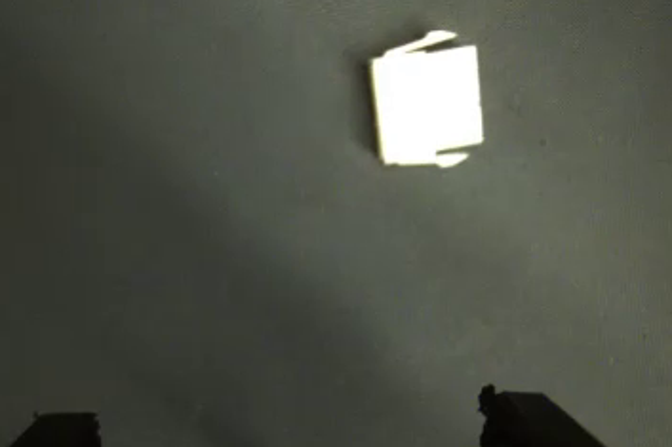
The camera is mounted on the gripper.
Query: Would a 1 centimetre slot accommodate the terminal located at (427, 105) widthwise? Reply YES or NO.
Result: NO
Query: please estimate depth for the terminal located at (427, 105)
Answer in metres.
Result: 0.255
